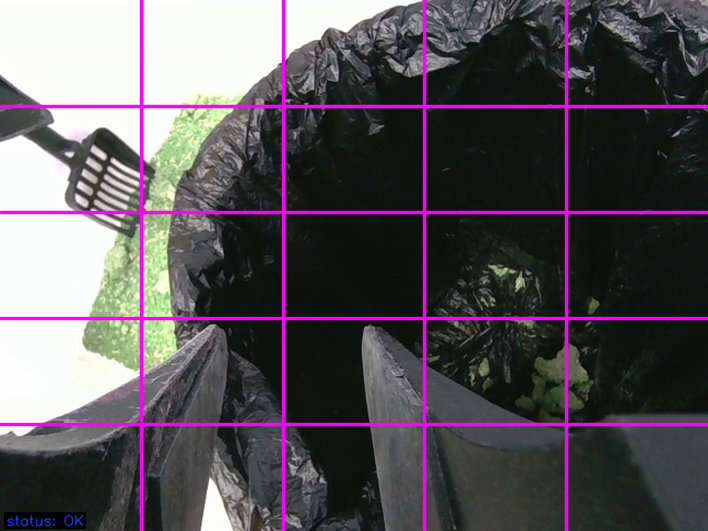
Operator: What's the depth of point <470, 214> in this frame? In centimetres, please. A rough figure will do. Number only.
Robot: 37
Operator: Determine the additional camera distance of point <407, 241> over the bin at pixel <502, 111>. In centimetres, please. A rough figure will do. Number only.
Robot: 8
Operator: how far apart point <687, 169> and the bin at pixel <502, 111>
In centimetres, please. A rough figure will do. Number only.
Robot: 9
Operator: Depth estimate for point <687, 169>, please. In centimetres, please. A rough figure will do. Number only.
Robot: 20
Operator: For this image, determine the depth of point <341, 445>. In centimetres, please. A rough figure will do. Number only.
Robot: 20
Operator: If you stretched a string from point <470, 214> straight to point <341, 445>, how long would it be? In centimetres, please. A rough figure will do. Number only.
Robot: 22
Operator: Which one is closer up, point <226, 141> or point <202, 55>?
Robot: point <226, 141>
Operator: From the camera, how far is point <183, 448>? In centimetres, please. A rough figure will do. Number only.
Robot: 9
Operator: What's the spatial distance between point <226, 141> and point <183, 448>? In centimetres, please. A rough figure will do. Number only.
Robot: 16
